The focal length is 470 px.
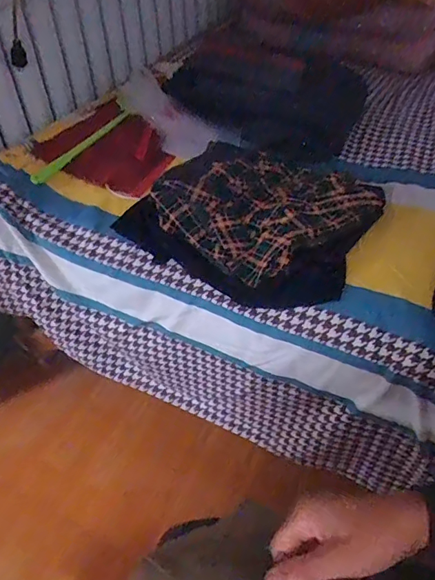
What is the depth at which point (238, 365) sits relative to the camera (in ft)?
2.80

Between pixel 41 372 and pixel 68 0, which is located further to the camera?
pixel 41 372

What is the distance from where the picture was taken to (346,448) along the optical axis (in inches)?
34.05

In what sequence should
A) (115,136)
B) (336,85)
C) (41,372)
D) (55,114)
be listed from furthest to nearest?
1. (336,85)
2. (41,372)
3. (55,114)
4. (115,136)

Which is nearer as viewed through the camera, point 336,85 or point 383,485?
point 383,485

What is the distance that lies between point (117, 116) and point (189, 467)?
2.822 ft

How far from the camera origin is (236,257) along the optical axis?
787 mm

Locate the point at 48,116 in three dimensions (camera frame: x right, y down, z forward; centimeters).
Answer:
(-41.0, -42.2, 114.9)

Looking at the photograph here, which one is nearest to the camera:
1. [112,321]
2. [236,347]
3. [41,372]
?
[236,347]

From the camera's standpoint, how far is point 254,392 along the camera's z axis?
2.911 feet

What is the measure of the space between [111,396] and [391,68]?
128.9 centimetres

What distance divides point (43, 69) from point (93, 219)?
0.46 m

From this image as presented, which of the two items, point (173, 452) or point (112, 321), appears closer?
point (112, 321)

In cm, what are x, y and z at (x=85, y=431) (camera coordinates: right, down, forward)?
(-33.4, 35.9, 122.4)

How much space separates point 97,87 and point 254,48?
17.63 inches

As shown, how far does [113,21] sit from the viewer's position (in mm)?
1211

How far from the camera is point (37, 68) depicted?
1.07m

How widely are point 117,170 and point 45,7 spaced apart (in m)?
0.40

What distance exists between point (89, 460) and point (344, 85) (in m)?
1.32

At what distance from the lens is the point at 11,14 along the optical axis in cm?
94.3

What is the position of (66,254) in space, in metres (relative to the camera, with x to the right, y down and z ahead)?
(-0.281, -0.066, 0.888)

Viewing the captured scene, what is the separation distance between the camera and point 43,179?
0.94m

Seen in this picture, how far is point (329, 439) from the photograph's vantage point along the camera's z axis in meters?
0.88
